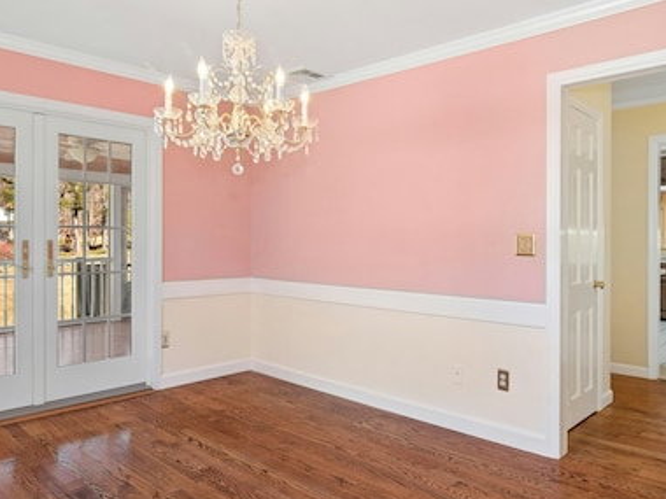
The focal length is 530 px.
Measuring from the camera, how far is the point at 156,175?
4398 millimetres

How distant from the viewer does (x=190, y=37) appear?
356 cm

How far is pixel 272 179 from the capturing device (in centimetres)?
499

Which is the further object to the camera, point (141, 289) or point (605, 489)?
point (141, 289)

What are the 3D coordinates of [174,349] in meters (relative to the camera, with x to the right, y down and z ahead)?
(-1.37, 0.86, 4.57)

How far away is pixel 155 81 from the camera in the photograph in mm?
4389

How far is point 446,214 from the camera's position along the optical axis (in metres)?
3.71

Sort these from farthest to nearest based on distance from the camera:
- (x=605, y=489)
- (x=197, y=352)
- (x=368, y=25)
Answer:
1. (x=197, y=352)
2. (x=368, y=25)
3. (x=605, y=489)

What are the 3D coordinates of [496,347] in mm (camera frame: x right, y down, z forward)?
(1072, 637, 3459)

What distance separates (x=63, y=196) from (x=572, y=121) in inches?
145

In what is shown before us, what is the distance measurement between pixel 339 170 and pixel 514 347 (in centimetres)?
200

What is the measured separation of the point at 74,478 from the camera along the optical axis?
2877 mm

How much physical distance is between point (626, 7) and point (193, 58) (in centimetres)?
292

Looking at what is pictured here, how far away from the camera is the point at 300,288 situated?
15.5ft

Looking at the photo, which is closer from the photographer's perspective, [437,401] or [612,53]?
[612,53]

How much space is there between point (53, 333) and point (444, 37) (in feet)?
11.6

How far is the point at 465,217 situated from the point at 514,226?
0.36m

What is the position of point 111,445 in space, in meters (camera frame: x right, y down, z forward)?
(-1.38, 1.22, 3.32)

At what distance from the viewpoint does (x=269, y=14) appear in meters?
3.17

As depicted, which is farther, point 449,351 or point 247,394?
point 247,394

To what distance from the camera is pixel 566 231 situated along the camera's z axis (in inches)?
129

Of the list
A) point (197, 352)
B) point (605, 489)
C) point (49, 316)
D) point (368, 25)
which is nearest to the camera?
point (605, 489)

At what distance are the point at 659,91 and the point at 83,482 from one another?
5378 millimetres
